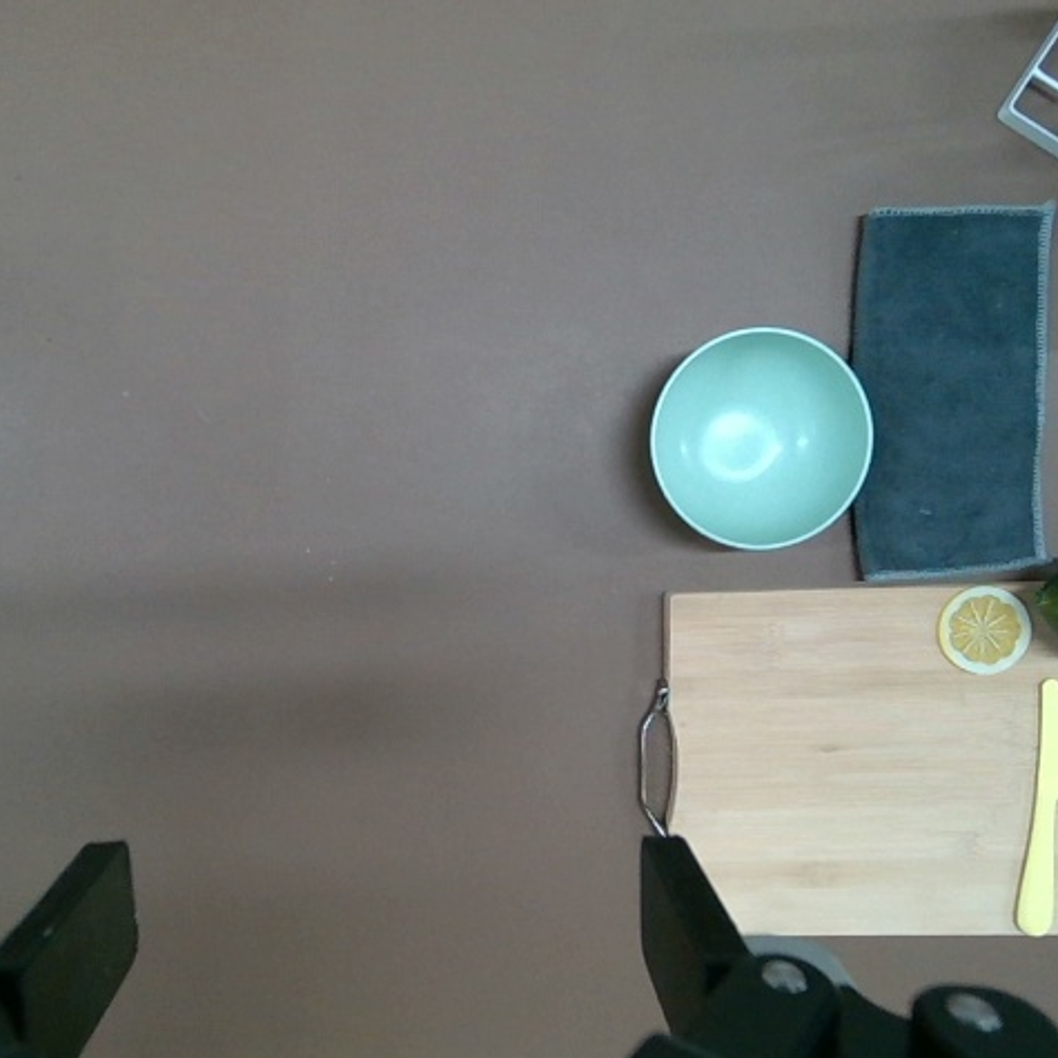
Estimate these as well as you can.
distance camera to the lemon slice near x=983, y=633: 56cm
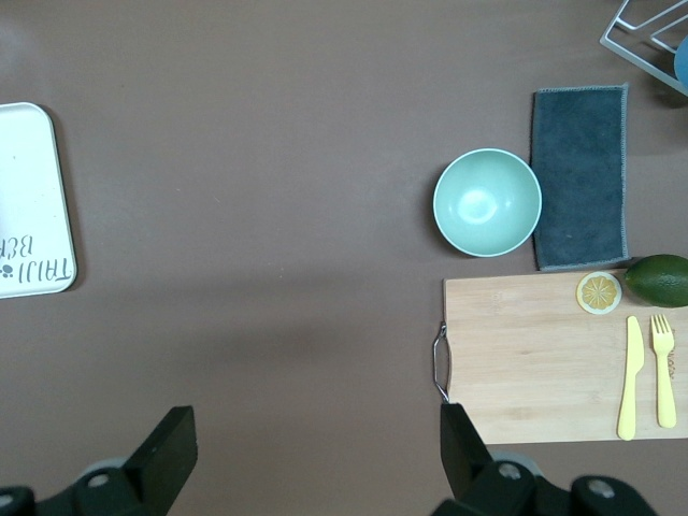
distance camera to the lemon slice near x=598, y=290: 56cm
